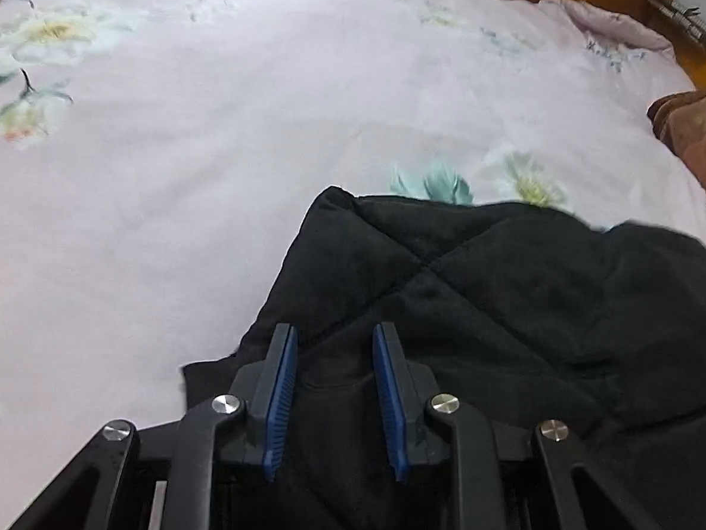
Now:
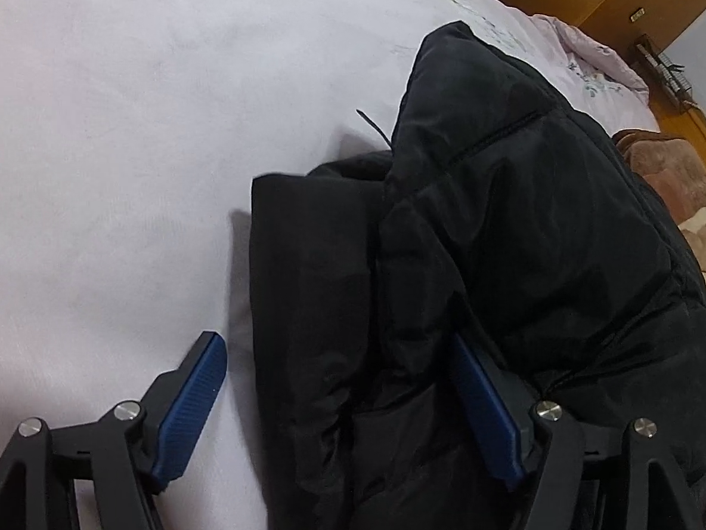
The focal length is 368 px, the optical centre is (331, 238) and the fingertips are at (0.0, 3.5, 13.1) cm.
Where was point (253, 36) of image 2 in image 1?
[198, 187]
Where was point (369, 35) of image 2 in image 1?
[328, 124]
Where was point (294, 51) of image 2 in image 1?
[235, 190]
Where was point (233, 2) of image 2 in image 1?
[177, 147]
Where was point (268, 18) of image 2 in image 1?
[209, 156]
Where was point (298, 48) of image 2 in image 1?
[239, 185]
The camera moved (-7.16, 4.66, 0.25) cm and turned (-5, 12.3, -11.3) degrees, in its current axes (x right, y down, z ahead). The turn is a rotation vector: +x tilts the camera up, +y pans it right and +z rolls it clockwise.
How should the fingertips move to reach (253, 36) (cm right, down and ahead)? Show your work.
Same point in image 1: (198, 187)
Lens distortion: significant, but it mostly cancels in the depth
Without the rotation = (198, 187) rotated by (5, -12.3, 11.3) degrees = (114, 109)
Disparity in x = 114 - 253 = -139 px
Pixels from centre = 114 - 331 = -217 px
Depth = (focal length × move right - pixels from centre × move ahead) / disparity = (368 × (-7.16) - (-217) × 0.25) / (-139) = (-2634.88 - (-54.25)) / (-139) = -2580.63 / (-139) = 18.6 cm
Right of the camera ≈ -4.5 cm
Down from the camera ≈ -11.6 cm
From the fingertips = (right, down, depth) - fingertips = (-4.5, -11.6, 18.6) - (0.0, 3.5, 13.1) = (-4.5, -15.1, 5.5) cm
Would closing now pinch that exact spot? no
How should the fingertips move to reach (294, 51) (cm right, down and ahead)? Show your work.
Same point in image 1: (235, 190)
Lens distortion: significant, but it mostly cancels in the depth
Without the rotation = (235, 190) rotated by (5, -12.3, 11.3) degrees = (158, 123)
Disparity in x = 158 - 294 = -136 px
Pixels from centre = 158 - 331 = -173 px
Depth = (focal length × move right - pixels from centre × move ahead) / disparity = (368 × (-7.16) - (-173) × 0.25) / (-136) = (-2634.88 - (-43.25)) / (-136) = -2591.63 / (-136) = 19.1 cm
Right of the camera ≈ -2.1 cm
Down from the camera ≈ -10.8 cm
From the fingertips = (right, down, depth) - fingertips = (-2.1, -10.8, 19.1) - (0.0, 3.5, 13.1) = (-2.1, -14.3, 6.0) cm
Would closing now pinch that exact spot? no
